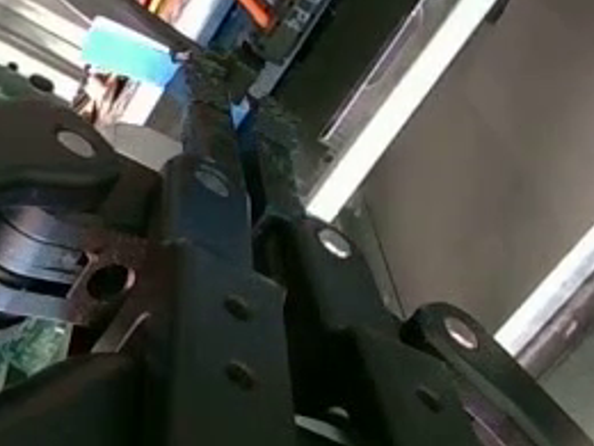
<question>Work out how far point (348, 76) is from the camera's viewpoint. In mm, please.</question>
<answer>From where the picture was taken, point (348, 76) is about 164 millimeters away.</answer>
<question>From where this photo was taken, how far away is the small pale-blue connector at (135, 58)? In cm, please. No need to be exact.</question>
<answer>The small pale-blue connector at (135, 58) sits 16 centimeters from the camera.</answer>
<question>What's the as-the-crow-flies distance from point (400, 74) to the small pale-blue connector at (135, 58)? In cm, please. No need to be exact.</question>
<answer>The Euclidean distance from point (400, 74) to the small pale-blue connector at (135, 58) measures 5 centimeters.</answer>
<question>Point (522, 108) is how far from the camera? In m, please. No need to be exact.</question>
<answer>Point (522, 108) appears at a camera distance of 0.25 meters.</answer>
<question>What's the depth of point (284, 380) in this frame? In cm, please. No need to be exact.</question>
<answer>Along the camera's viewing axis, point (284, 380) is 9 centimeters out.</answer>
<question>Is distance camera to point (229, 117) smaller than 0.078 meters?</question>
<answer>no</answer>
